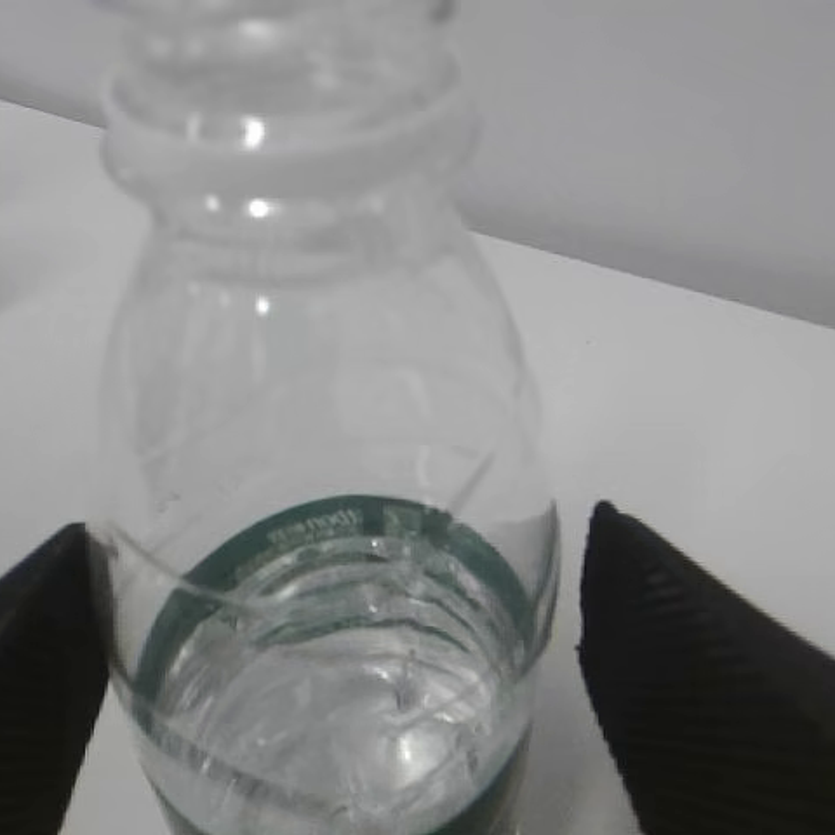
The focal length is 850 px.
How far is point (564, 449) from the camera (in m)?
0.273
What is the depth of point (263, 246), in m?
0.389
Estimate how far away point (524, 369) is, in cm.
30.8
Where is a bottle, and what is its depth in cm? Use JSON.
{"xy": [312, 105], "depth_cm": 42.2}
